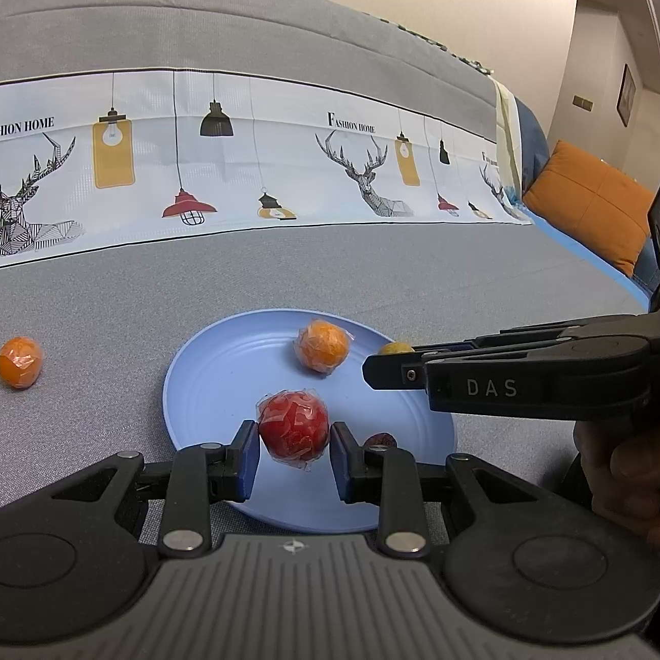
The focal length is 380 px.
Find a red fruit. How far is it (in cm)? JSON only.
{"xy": [292, 420], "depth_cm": 14.7}
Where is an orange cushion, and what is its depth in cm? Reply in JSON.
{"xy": [580, 194], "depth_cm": 105.6}
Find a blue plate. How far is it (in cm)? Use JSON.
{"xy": [241, 360], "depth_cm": 29.5}
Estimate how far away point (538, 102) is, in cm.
131.3
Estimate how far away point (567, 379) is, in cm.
9.6
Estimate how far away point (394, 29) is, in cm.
66.7
